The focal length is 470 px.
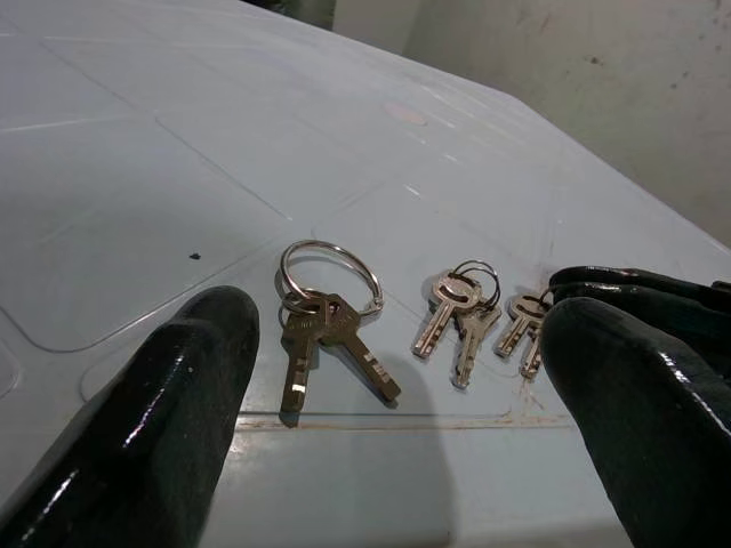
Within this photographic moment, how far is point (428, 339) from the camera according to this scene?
0.17 meters

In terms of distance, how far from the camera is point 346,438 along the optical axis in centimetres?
12.5

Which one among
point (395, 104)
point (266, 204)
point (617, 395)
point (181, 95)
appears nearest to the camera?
point (617, 395)

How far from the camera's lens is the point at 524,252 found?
27.2cm

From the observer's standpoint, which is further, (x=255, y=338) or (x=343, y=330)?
(x=343, y=330)

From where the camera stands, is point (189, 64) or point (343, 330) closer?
point (343, 330)

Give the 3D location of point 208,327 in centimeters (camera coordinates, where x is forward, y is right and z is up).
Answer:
(7.8, -2.8, -0.9)

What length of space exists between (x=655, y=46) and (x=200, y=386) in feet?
3.58

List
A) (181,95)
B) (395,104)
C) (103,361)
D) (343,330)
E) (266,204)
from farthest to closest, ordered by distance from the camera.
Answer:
(395,104) → (181,95) → (266,204) → (343,330) → (103,361)

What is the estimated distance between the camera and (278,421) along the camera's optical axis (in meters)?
0.12

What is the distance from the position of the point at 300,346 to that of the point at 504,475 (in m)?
0.07

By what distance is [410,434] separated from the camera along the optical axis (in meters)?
0.13

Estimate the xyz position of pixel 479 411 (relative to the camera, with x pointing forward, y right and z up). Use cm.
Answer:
(15.2, 3.4, -4.6)

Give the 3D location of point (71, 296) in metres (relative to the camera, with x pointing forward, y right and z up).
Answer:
(0.128, -0.085, -0.007)

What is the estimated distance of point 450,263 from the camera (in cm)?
22.5

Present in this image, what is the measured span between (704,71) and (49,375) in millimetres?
1054

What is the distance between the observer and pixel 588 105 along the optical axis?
976mm

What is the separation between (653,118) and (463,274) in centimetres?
86.9

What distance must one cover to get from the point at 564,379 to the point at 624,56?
105.5 cm

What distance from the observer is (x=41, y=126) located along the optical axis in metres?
0.19

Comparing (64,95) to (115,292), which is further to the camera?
(64,95)

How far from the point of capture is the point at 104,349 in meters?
0.12

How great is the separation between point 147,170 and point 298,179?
74 millimetres
